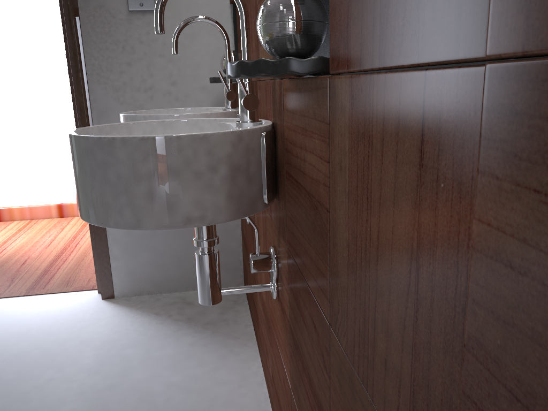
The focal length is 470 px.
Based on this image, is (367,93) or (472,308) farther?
(367,93)

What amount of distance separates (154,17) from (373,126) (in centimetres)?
68

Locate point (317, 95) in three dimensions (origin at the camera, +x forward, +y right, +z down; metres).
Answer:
(0.60, 0.06, -0.14)

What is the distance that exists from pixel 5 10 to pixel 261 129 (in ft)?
10.5

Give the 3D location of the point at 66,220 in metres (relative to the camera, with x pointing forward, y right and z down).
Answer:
(3.55, -1.56, 0.11)

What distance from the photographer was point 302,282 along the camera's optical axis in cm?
80

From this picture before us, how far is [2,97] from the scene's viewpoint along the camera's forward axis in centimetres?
338

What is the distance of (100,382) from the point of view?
62.2 inches

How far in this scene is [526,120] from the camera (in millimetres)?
212

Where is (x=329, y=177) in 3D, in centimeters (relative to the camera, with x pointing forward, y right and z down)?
(57, 7, -3)

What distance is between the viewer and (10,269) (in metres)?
2.60

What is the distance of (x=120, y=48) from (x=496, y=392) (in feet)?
6.59

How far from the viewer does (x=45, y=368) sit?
1668mm

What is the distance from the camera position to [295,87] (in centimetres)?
74

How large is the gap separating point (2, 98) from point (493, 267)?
382 cm

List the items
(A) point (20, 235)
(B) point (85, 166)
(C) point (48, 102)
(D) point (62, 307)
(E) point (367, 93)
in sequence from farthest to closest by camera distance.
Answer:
(C) point (48, 102) → (A) point (20, 235) → (D) point (62, 307) → (B) point (85, 166) → (E) point (367, 93)

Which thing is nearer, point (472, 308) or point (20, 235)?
point (472, 308)

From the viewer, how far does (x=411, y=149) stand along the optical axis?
1.12 feet

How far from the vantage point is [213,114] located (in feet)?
4.73

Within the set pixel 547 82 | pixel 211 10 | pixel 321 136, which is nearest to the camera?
pixel 547 82

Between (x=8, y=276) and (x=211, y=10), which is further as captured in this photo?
(x=8, y=276)

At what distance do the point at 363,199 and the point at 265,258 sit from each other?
0.65 meters

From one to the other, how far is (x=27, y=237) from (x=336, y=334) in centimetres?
309
